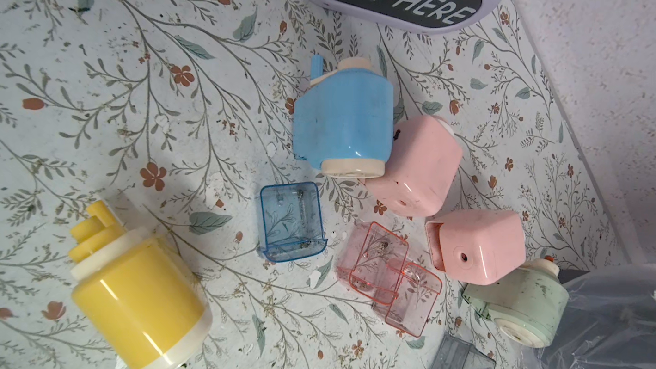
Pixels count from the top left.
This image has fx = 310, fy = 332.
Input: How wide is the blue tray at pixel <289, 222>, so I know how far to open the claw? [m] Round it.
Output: Around 0.06 metres across.
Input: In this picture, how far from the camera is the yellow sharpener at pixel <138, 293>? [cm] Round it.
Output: Roughly 16 centimetres from the viewpoint.
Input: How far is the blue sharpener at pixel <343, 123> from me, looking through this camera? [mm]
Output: 212 millimetres from the camera.
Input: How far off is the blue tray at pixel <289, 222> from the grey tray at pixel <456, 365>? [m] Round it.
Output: I'd say 0.26 metres.
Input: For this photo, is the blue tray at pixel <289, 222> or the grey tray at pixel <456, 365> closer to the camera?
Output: the blue tray
